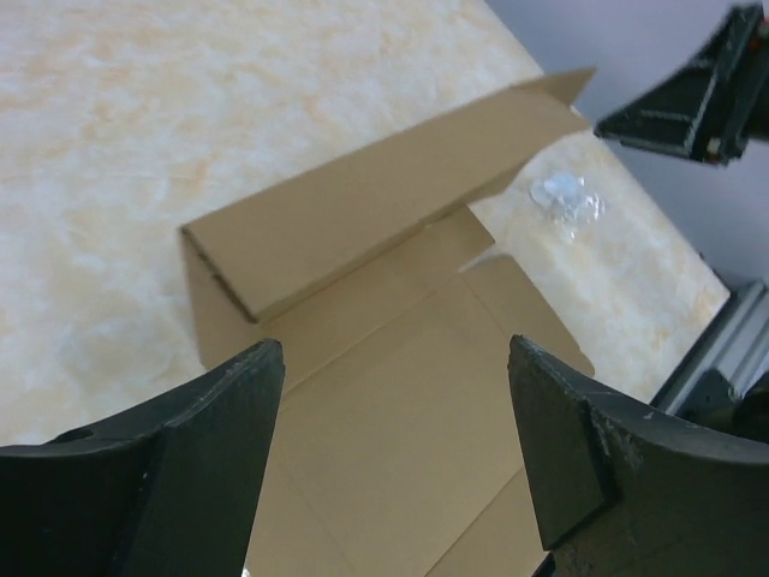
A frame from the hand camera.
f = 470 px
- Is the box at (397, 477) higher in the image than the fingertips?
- No.
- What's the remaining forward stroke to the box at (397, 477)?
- 49 mm from the fingertips.
